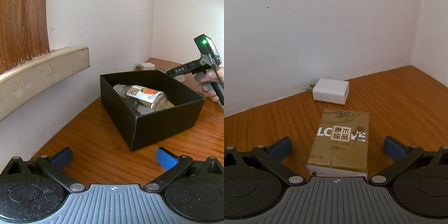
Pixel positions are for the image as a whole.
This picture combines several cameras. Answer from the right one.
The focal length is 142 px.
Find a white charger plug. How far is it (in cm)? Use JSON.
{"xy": [331, 91], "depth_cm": 17.3}
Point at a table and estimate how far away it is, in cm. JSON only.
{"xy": [420, 111], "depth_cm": 16.3}
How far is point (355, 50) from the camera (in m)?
0.209
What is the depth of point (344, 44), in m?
0.195
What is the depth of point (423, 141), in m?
0.128
